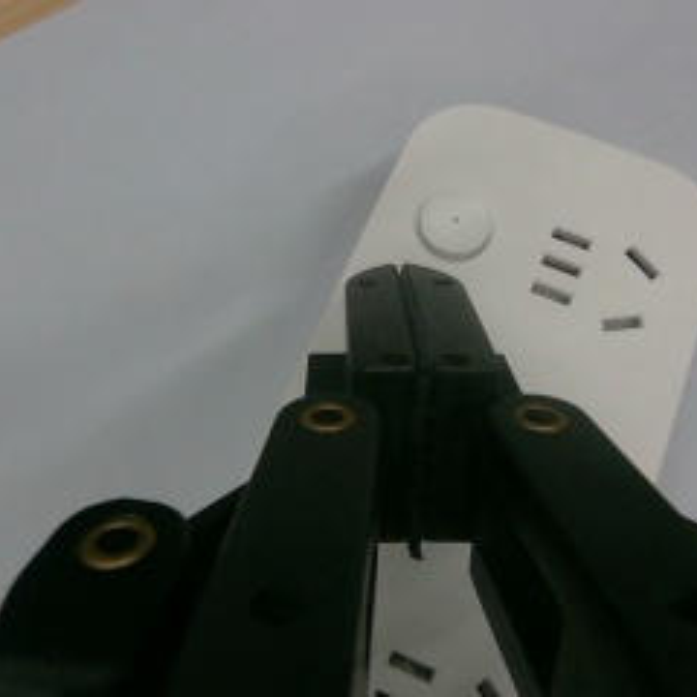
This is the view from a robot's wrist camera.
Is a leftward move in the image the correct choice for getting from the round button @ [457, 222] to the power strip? no
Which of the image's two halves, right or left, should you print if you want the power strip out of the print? left
